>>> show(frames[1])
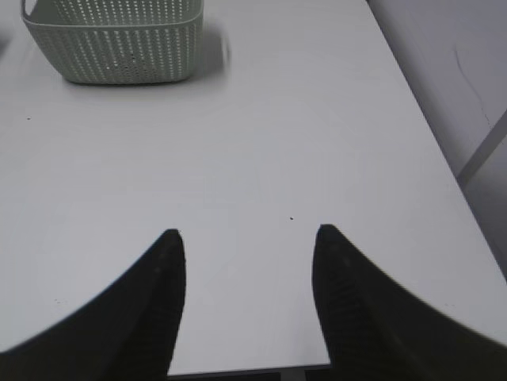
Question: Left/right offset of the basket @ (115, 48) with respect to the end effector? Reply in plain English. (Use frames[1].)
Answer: Close to 150 mm left.

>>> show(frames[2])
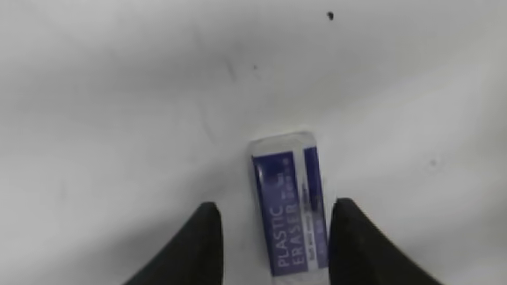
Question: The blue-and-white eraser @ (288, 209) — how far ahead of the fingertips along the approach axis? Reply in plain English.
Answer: 10 mm ahead.

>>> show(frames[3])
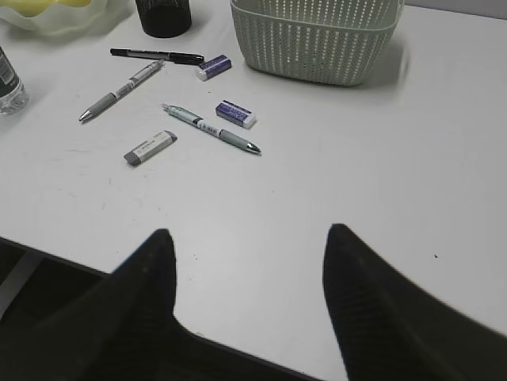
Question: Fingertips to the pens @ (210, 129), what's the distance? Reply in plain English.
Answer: The fingertips are 354 mm from the pens @ (210, 129).

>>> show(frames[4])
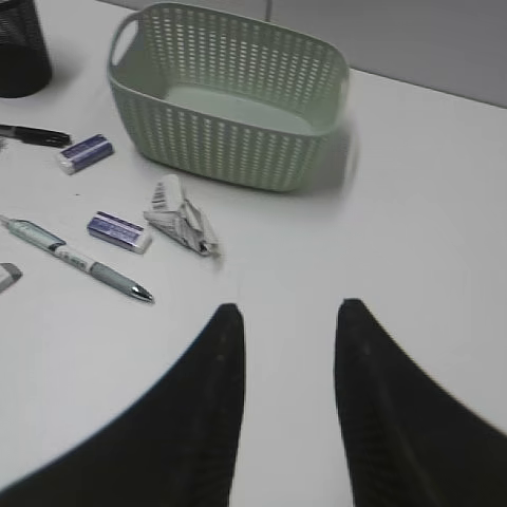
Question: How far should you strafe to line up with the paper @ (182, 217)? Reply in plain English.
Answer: 87 mm left, approximately.

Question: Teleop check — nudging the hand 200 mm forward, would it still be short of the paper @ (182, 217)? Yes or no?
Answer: yes

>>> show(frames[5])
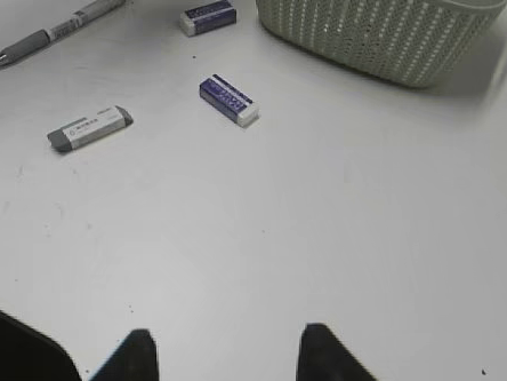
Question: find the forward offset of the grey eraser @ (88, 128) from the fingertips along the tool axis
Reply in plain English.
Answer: About 318 mm along the axis.

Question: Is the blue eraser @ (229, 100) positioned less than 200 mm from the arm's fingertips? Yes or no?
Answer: no

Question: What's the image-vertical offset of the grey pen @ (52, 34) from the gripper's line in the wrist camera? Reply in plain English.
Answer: Roughly 45 mm up.

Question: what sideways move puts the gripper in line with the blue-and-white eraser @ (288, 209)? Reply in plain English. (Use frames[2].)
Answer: My estimate is 3 mm right.

